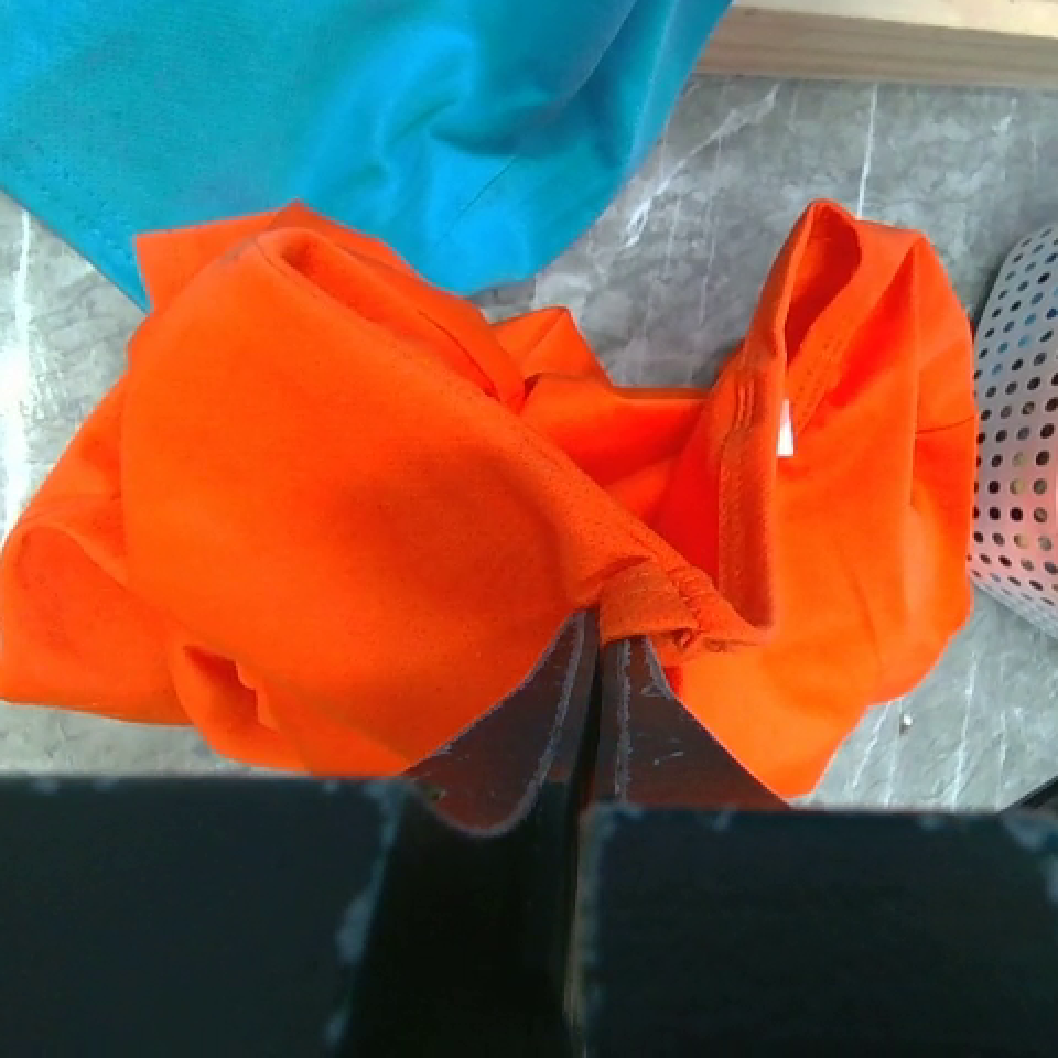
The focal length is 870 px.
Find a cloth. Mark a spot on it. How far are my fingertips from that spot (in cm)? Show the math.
Where the fingertips would meet: at (610, 637), depth ≈ 14.9 cm
Cloth: at (331, 516), depth ≈ 16.8 cm
Forward = object depth - fingertip depth = 16.8 - 14.9 = 1.9 cm
Right of the fingertips ≈ -5.5 cm
Down from the fingertips ≈ -2.1 cm
Straight-line distance = sqrt(forward^2 + right^2 + down^2) = sqrt(1.9^2 + (-5.5)^2 + (-2.1)^2) = 6.2 cm
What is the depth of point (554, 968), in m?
0.063
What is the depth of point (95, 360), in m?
0.232
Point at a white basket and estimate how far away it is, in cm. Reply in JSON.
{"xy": [1052, 307], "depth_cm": 37.4}
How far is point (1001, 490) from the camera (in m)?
0.368
